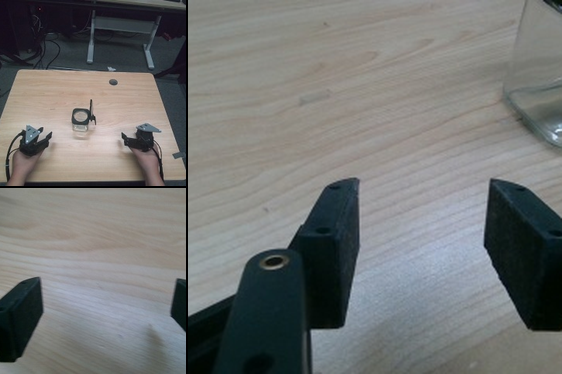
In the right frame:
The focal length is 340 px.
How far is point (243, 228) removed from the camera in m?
0.19

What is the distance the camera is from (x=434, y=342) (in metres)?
0.15

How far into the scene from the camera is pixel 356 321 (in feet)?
0.51

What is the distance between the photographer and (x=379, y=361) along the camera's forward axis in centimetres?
14.7

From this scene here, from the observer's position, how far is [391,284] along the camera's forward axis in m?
0.17

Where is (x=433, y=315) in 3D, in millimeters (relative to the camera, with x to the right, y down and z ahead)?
(28, 61, 158)

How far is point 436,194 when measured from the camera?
199 millimetres

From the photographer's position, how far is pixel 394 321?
15.6 cm

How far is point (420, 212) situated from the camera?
0.628 feet

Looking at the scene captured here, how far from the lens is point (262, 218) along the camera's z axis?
0.19 meters
